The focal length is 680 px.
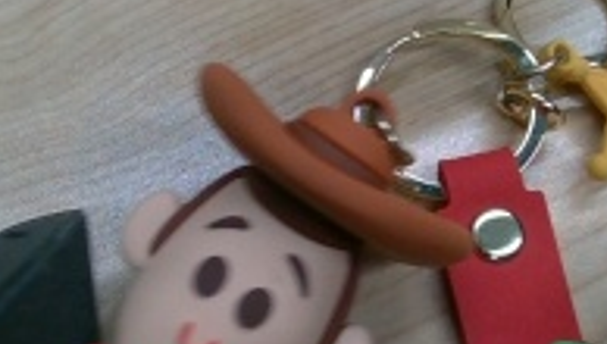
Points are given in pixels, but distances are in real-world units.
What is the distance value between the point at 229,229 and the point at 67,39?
2.28 inches

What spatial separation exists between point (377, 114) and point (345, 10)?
0.03 m

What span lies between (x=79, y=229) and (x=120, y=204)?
0.90 inches

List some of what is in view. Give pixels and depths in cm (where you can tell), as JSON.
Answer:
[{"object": "red strap", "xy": [502, 323], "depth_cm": 9.5}, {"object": "gold rings", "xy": [458, 70]}, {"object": "cowboy keychain", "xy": [251, 304], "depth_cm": 7.8}]

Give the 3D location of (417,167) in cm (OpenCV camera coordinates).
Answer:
(1.8, -0.1, 11.0)

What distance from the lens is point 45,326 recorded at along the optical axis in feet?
0.24

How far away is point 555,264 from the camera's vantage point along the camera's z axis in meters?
0.10

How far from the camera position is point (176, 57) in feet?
0.39

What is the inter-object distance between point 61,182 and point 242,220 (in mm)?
42

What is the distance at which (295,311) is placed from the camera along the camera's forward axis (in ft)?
0.26

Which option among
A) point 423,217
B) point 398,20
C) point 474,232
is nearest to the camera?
point 423,217

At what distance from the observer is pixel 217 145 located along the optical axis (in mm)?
111

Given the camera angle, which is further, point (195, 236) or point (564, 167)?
point (564, 167)

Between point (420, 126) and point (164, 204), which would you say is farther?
point (420, 126)

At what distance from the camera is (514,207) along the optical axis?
0.10m

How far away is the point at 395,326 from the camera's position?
0.10 metres

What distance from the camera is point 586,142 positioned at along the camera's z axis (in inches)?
4.37

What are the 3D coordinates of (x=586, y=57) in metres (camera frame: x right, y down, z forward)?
(0.048, -0.019, 0.116)
